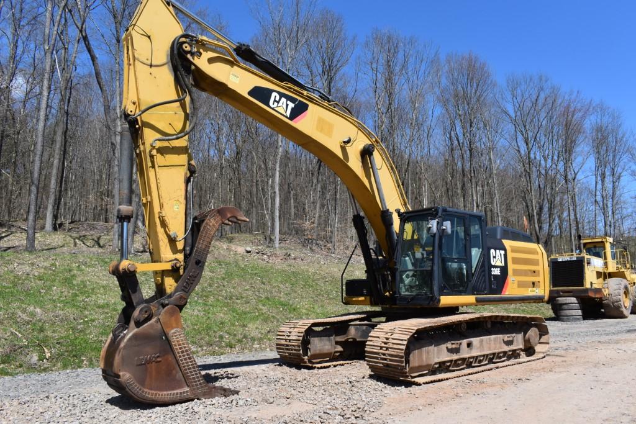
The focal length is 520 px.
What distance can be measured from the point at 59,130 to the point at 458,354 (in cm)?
2157

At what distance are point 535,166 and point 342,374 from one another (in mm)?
33750

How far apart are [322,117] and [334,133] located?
33 centimetres

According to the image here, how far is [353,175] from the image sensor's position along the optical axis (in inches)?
330

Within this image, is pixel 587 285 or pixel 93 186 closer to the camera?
pixel 587 285

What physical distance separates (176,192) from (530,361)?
6.85 m

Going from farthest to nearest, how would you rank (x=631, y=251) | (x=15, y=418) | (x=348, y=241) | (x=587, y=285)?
(x=631, y=251)
(x=348, y=241)
(x=587, y=285)
(x=15, y=418)

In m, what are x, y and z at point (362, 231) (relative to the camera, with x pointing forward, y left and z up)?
(8.98, -0.77, -0.35)

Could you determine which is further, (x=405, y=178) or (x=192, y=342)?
(x=405, y=178)

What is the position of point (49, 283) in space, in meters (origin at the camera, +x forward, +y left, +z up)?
(12.55, 6.53, -1.74)

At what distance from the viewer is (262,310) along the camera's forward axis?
1400 cm

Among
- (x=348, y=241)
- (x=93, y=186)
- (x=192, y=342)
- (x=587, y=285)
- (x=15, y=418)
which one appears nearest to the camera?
(x=15, y=418)

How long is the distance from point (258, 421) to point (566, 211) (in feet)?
155

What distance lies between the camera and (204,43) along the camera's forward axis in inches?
270

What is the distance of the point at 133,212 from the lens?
20.3ft

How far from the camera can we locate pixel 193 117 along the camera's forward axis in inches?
259

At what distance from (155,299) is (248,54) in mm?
3577

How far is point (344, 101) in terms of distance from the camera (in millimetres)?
30531

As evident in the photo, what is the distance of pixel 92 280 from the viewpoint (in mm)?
13461

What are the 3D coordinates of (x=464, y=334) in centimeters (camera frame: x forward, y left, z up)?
(832, -236, -197)

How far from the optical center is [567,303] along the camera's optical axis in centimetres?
1794

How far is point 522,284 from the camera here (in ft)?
30.8
